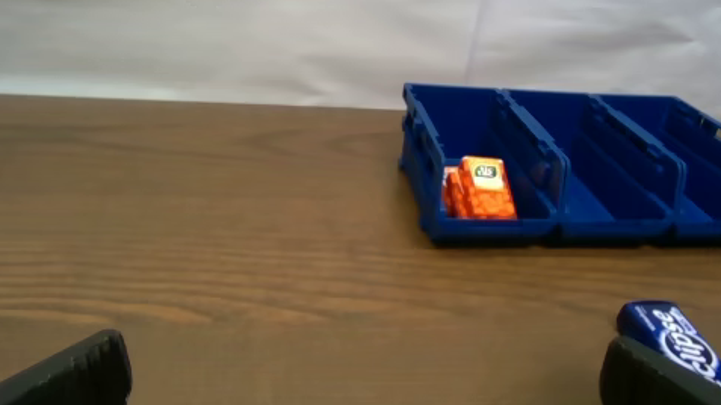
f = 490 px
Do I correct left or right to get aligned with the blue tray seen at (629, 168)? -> Right
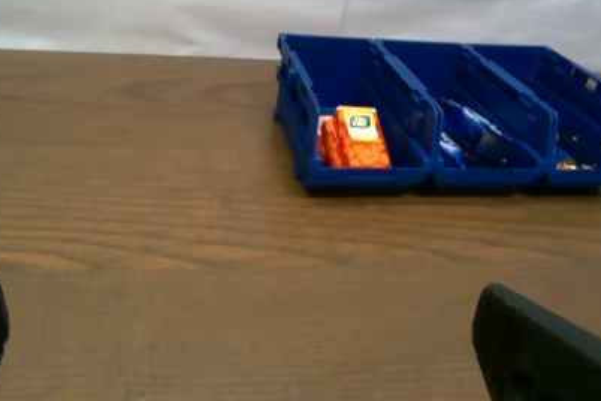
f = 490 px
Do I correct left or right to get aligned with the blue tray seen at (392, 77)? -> Right
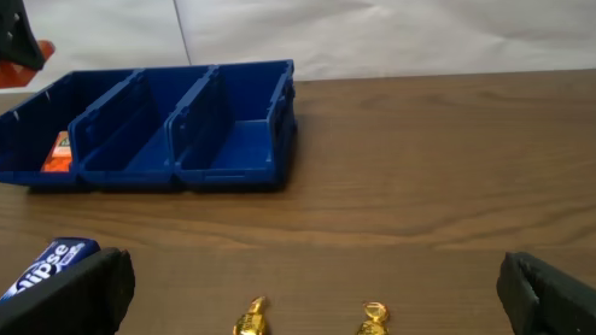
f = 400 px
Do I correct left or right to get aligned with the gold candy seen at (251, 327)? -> Left
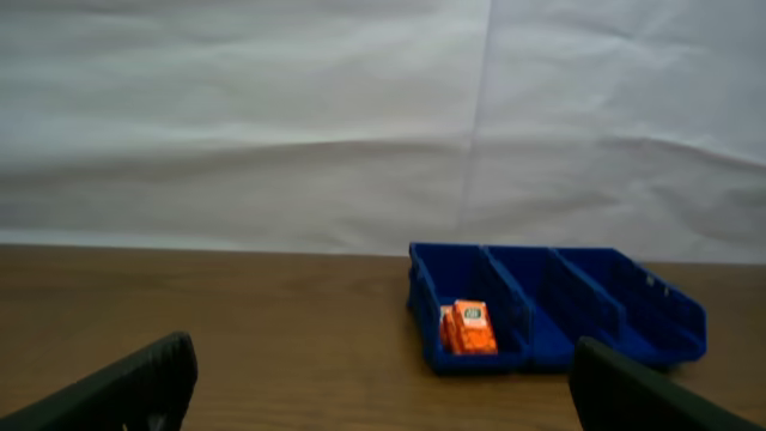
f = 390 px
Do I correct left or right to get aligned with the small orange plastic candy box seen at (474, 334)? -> Right
